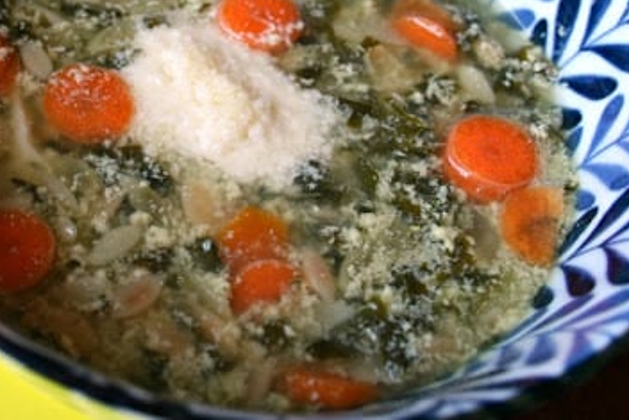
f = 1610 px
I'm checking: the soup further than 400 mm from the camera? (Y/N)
N
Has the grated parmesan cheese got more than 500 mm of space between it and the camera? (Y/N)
N
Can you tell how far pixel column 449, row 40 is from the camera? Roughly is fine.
316 mm
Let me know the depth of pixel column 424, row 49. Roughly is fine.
317 mm
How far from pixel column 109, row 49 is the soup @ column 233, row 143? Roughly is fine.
34 mm
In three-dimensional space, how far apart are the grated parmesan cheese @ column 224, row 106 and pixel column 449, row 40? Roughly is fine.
53 mm
